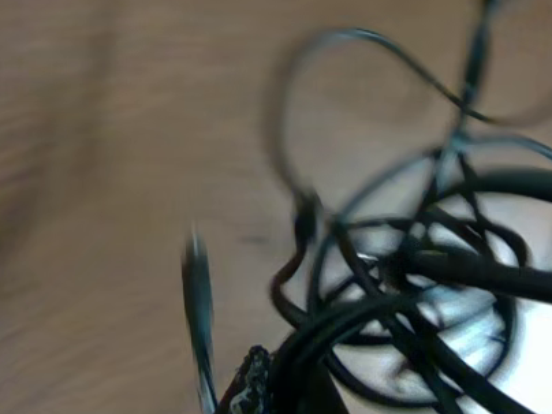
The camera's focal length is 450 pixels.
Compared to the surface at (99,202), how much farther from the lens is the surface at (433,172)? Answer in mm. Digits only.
61
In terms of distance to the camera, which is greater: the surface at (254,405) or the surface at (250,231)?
surface at (250,231)
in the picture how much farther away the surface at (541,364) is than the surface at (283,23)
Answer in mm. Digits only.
49
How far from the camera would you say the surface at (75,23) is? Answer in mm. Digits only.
208
